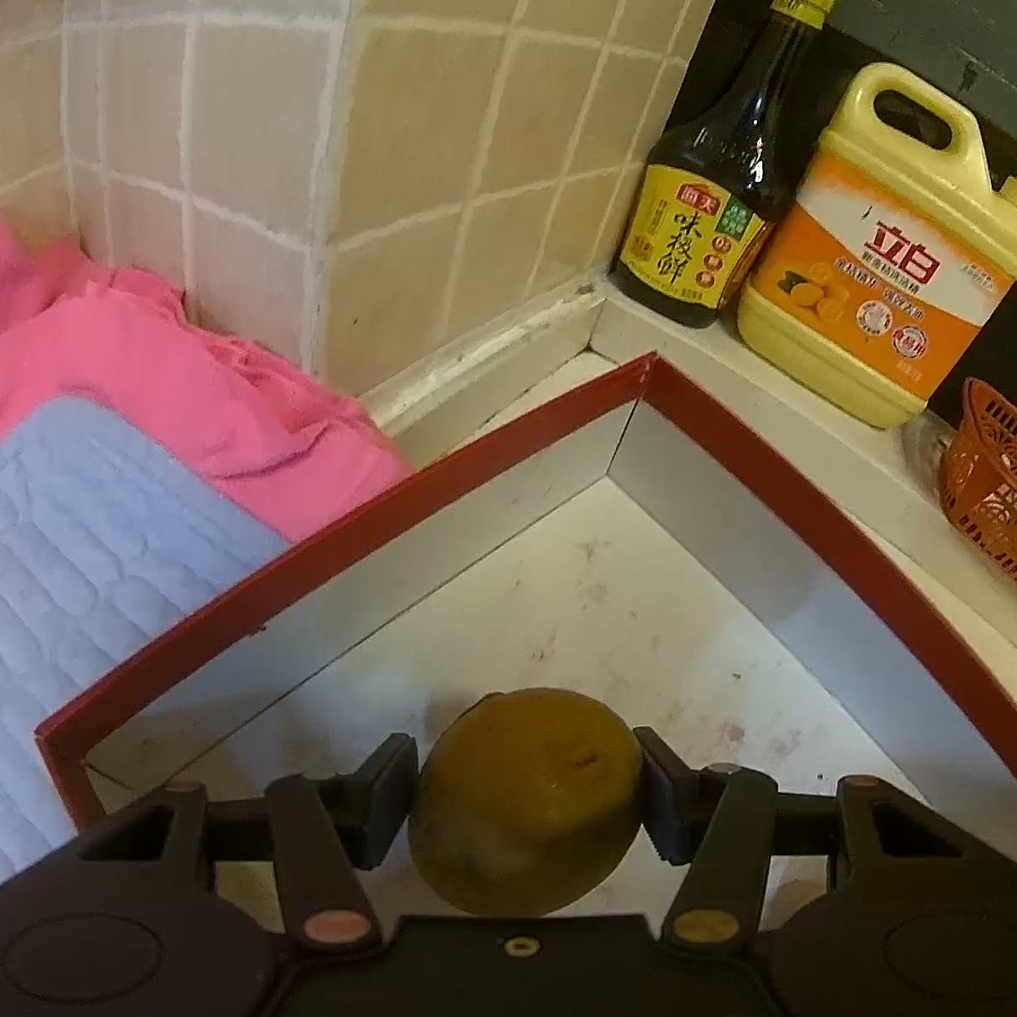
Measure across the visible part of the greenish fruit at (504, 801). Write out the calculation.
Physical size ~ 4.7 cm
Endpoints: (415, 799), (640, 806)
Apparent size = sqrt((640 - 415)**2 + (806 - 799)**2) = 225 px
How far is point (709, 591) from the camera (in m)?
0.240
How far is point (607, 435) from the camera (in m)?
0.229
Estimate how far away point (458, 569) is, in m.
0.220
